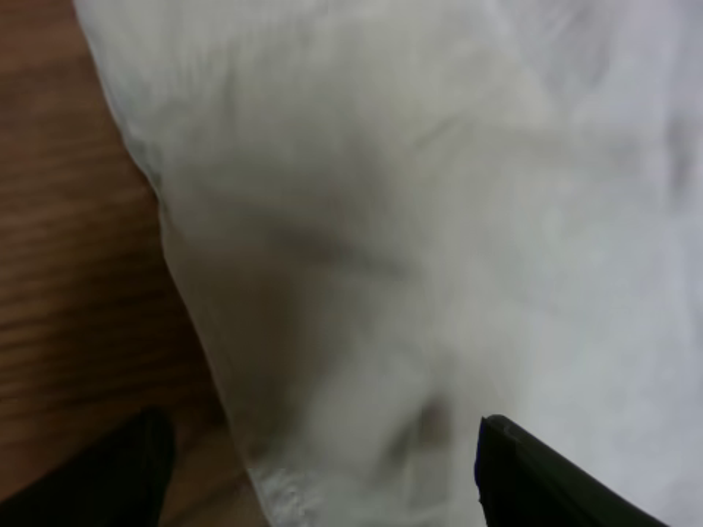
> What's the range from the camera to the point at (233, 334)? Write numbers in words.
twelve centimetres
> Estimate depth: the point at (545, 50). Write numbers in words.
thirteen centimetres
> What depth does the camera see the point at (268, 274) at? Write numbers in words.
twelve centimetres
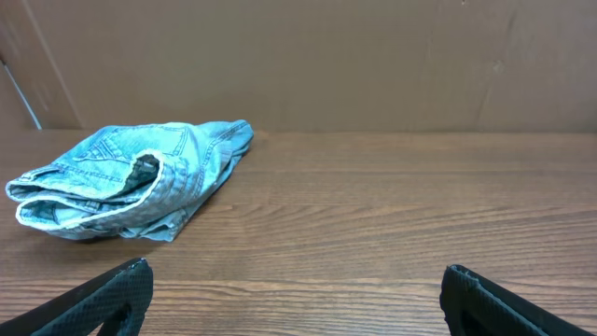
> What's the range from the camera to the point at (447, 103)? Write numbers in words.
sixty centimetres
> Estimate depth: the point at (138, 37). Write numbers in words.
fifty-two centimetres
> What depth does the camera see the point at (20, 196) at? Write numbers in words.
thirty-one centimetres
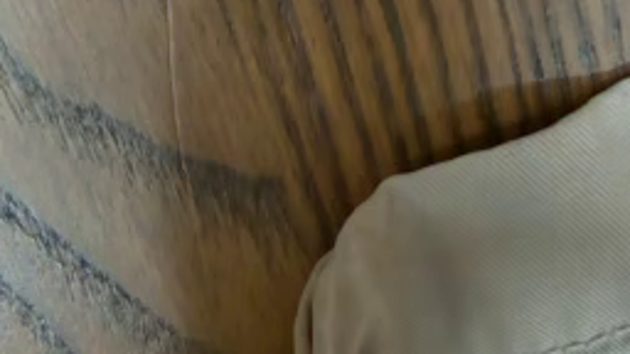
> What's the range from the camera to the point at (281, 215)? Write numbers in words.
nine centimetres
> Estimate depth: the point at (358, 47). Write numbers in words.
eight centimetres
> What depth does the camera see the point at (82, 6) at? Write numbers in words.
eight centimetres
